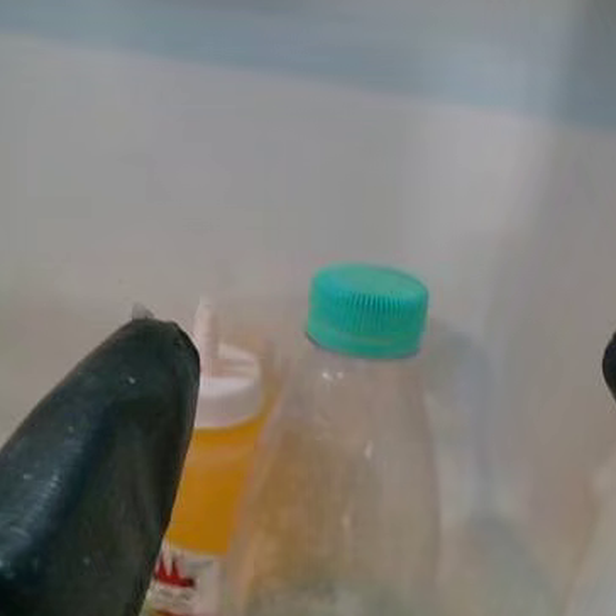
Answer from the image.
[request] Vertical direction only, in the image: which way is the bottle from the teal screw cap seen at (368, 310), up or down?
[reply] Down
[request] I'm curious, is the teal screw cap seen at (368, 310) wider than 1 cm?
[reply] Yes
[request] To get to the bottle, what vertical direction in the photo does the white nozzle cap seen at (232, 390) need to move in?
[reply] Down
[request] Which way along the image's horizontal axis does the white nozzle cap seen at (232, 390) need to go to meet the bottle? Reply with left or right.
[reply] Right
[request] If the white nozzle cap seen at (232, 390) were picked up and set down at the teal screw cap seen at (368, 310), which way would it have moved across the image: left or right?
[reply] Right
